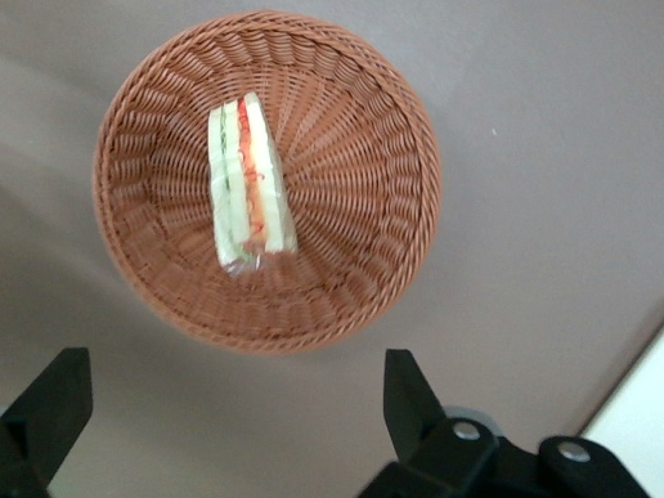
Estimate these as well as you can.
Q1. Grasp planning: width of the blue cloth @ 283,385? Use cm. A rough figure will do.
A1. Not in the image.

Q2. Estimate the basket @ 366,158's real width, not how big it looks in the image. Use cm. A rough figure will do.
A2. 29 centimeters.

Q3. Locate the sandwich with one point.
A3. 247,184

